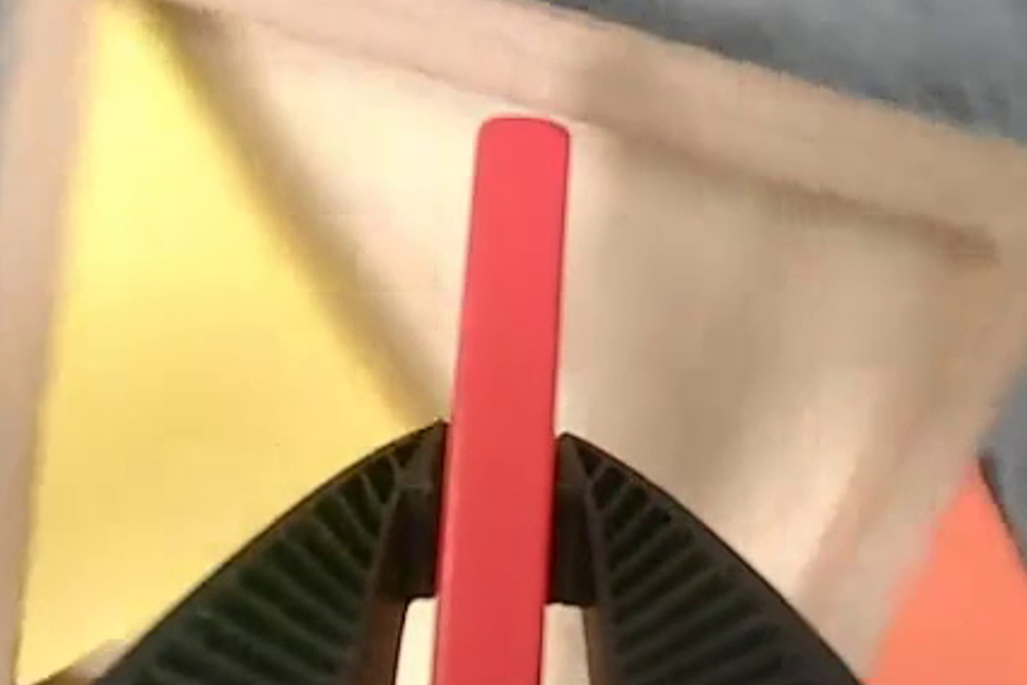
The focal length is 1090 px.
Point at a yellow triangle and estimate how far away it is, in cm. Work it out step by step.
Pixel: (215, 387)
Edge pixels: (52, 338), (392, 378)
Span in pixels = sqrt((392 - 52)^2 + (378 - 338)^2) = 342 px
True span ≈ 4.5 cm
Depth = focal length * true span / span in pixels = 1090 * 4.5 / 342 = 14.3 cm
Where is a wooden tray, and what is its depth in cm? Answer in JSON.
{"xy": [816, 273], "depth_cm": 13.6}
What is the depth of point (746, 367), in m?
0.139
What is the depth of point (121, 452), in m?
0.147
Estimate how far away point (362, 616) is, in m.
0.095
